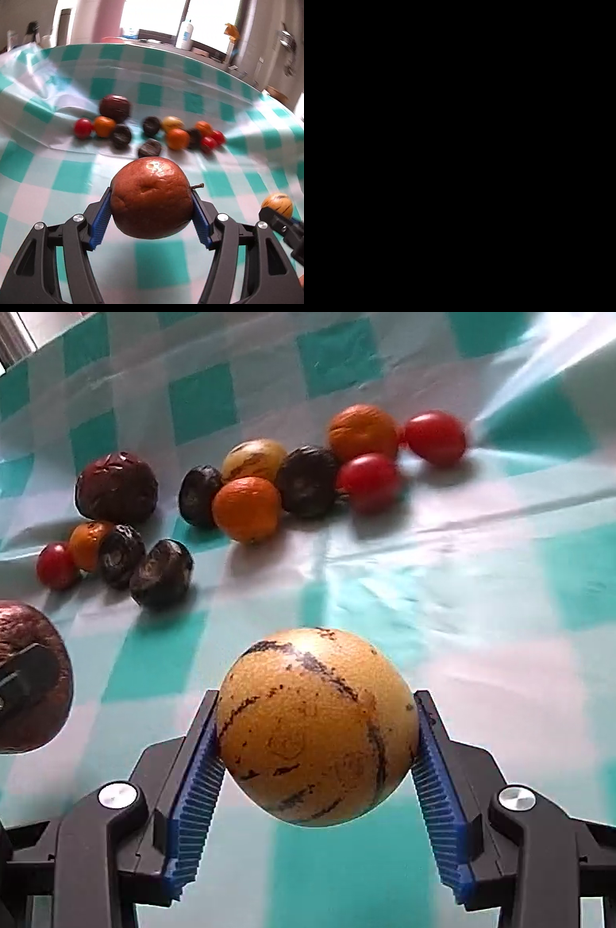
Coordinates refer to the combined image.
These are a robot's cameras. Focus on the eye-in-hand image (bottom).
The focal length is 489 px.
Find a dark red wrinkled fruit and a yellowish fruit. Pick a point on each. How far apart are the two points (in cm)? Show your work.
Dark red wrinkled fruit: pixel (115, 486), depth ≈ 32.5 cm
Yellowish fruit: pixel (254, 458), depth ≈ 29.1 cm
Gap in the image plane ≈ 10.6 cm
Depth gap = 32.5 - 29.1 = 3.4 cm
Straight-line distance = sqrt(gap in the image plane^2 + depth gap^2) = sqrt(10.6^2 + 3.4^2) = 11.1 cm
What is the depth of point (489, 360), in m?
0.293
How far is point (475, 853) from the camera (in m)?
0.066
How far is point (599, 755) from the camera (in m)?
0.134
